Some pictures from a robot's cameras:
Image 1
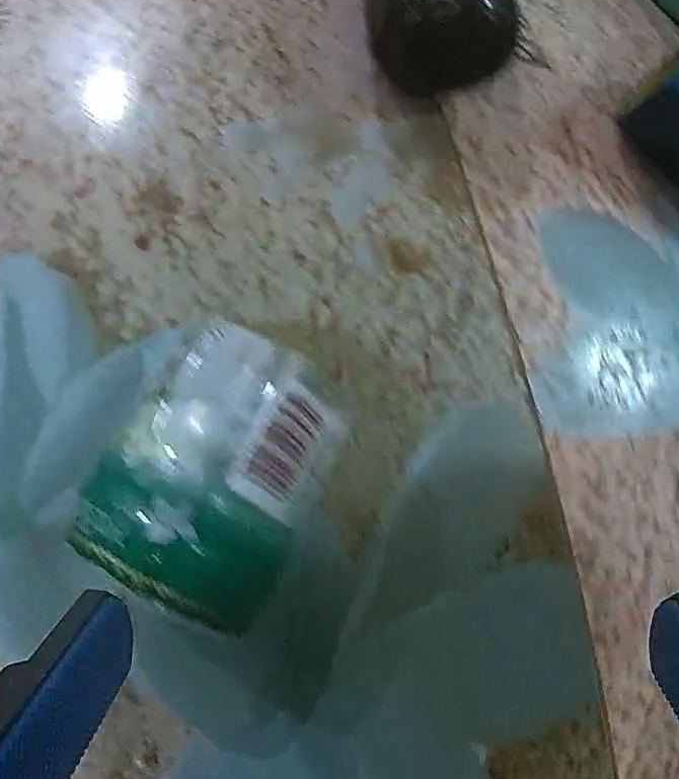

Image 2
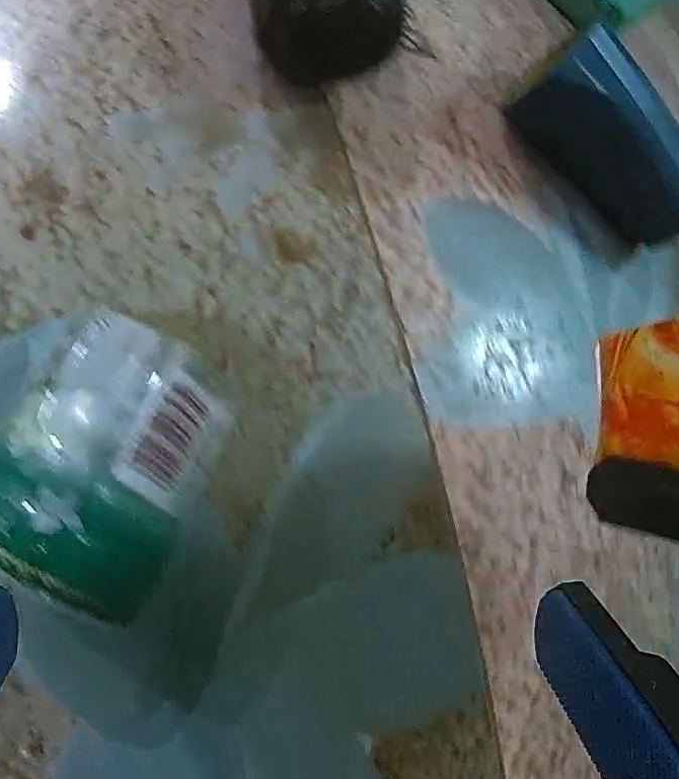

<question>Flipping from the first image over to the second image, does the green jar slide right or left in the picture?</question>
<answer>Left</answer>
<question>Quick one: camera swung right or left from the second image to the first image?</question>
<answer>Left</answer>
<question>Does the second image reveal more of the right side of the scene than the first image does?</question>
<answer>Yes</answer>
